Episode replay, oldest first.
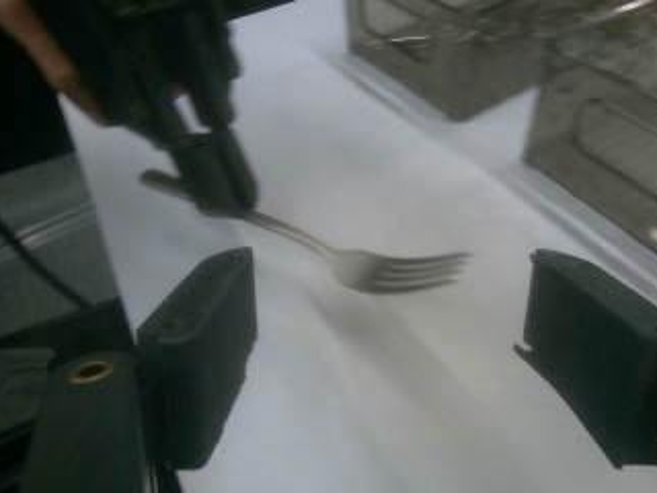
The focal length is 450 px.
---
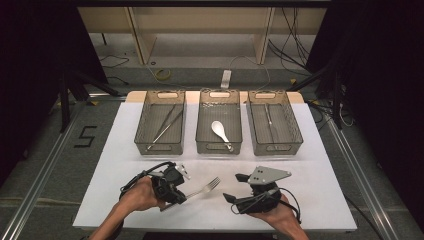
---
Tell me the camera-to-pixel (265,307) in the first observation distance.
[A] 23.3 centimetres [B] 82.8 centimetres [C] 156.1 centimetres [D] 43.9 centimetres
[A] 23.3 centimetres
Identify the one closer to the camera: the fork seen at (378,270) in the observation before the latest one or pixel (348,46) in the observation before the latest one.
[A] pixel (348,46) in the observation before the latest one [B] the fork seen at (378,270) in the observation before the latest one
[B] the fork seen at (378,270) in the observation before the latest one
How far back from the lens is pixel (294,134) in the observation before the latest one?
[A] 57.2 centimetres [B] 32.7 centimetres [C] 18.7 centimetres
[B] 32.7 centimetres
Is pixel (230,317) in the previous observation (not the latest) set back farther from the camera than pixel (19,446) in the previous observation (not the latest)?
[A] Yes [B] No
[B] No
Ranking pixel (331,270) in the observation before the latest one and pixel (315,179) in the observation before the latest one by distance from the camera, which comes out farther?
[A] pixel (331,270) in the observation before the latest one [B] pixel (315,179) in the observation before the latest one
[B] pixel (315,179) in the observation before the latest one
